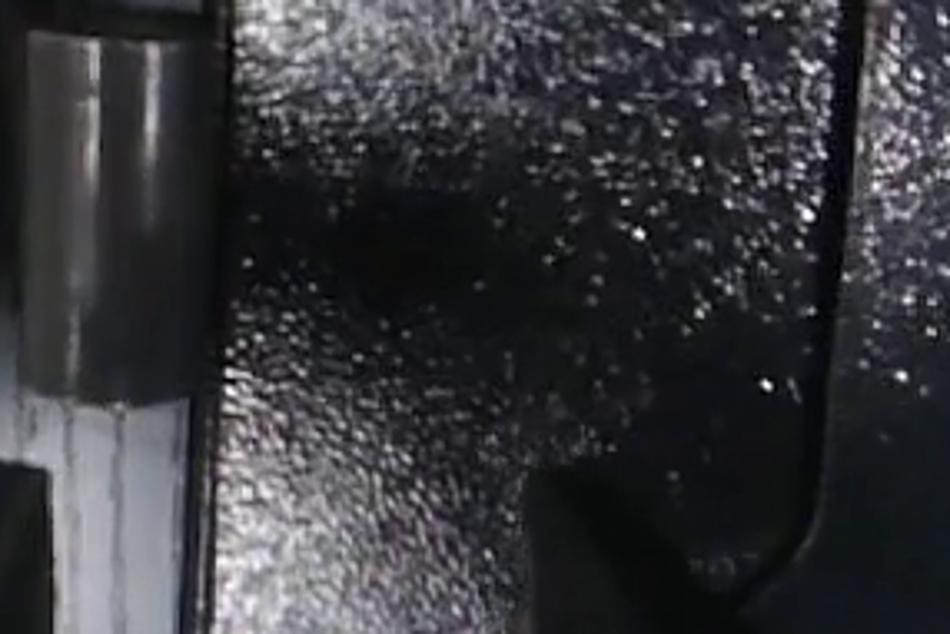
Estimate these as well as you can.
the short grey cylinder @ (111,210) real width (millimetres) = 17
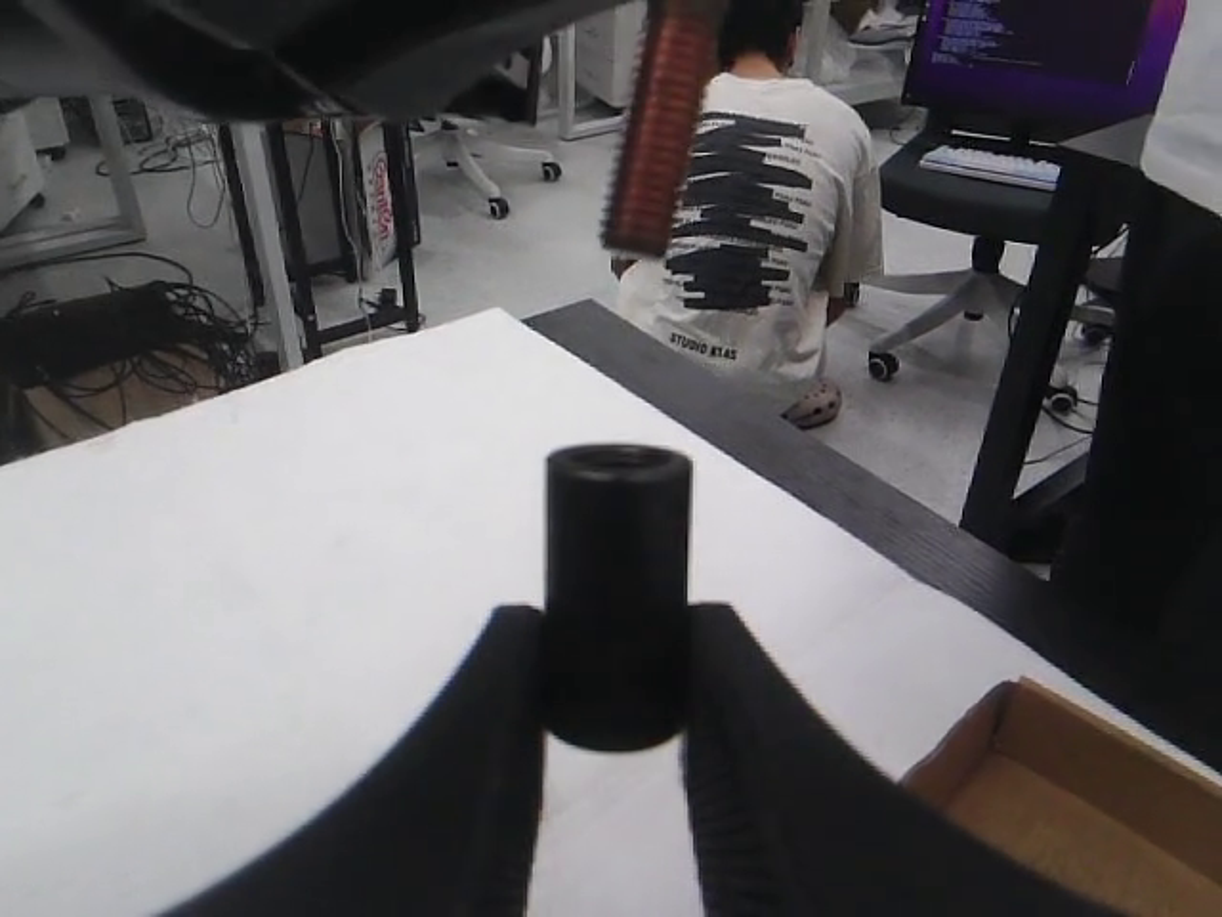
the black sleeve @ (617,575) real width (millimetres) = 17
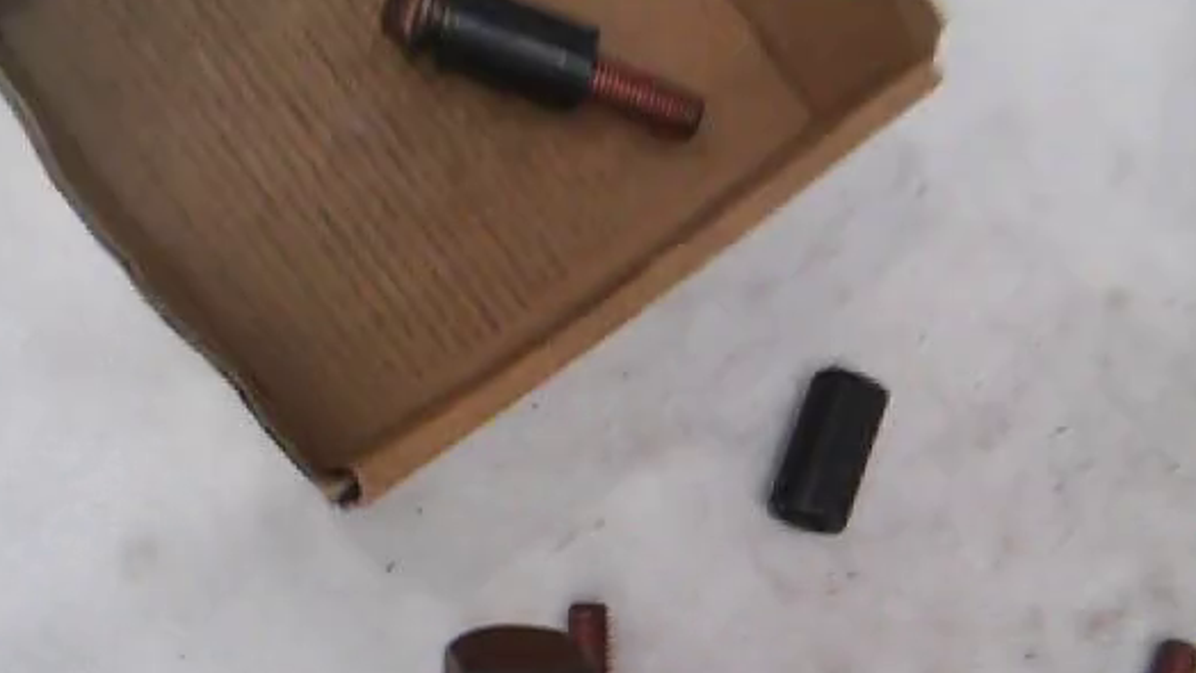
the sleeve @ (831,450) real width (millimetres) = 17
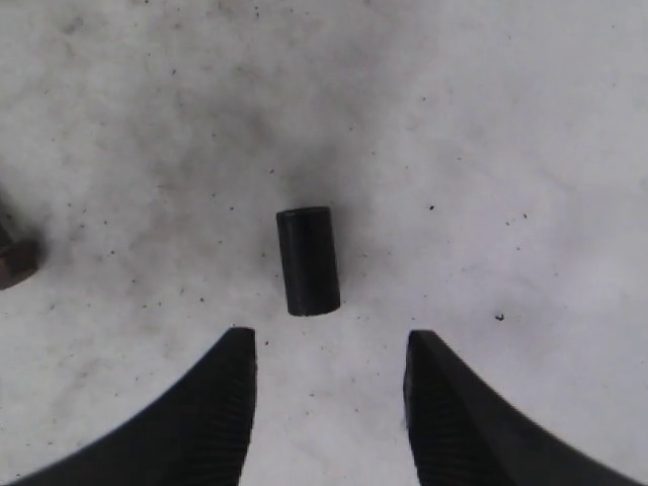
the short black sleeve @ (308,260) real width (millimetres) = 17
